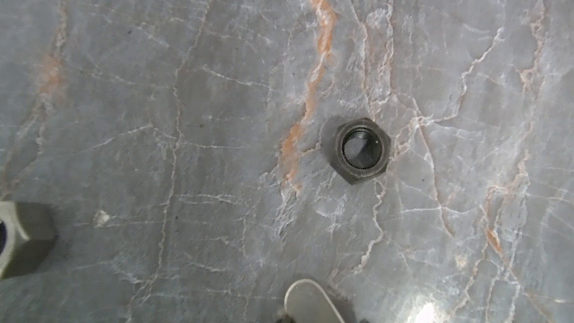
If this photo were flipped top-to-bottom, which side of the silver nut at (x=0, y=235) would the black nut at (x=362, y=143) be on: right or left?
right
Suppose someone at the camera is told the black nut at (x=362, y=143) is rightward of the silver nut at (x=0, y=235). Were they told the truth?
yes
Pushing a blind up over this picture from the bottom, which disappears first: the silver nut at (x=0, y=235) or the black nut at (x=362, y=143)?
the silver nut
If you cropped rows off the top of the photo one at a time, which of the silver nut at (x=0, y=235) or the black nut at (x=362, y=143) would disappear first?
the black nut
